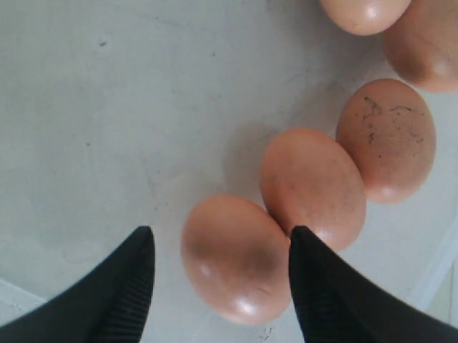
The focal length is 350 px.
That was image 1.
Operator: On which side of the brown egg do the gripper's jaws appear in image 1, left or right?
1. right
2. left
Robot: 2
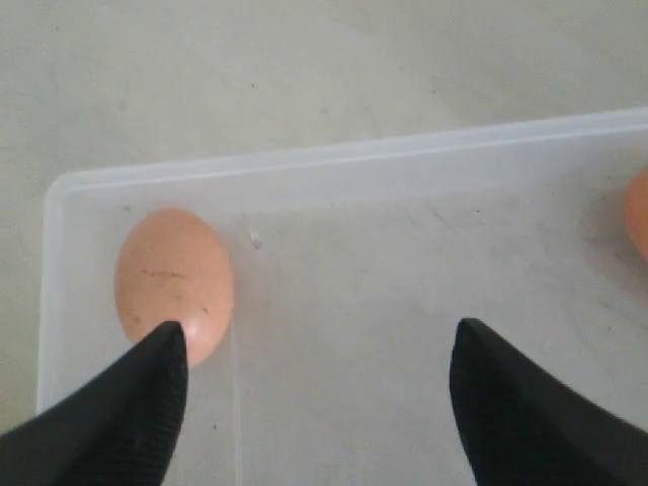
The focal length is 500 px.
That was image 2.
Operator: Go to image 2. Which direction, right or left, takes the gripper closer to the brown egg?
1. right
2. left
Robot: 2
